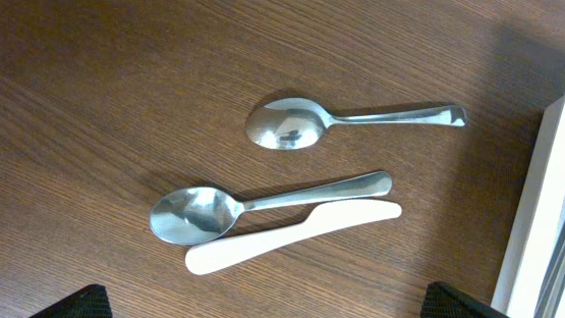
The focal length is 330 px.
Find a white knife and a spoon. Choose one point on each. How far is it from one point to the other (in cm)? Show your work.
White knife: pixel (219, 254), depth ≈ 24.8 cm
Spoon: pixel (291, 121), depth ≈ 26.6 cm
Gap across the image ≈ 11.6 cm
Depth gap = 26.6 - 24.8 = 1.8 cm
Total distance = √(gap across the image² + depth gap²) = √(11.6² + 1.8²) = 11.7 cm
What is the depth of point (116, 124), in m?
0.26
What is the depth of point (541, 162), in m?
0.27
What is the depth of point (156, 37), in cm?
27.0
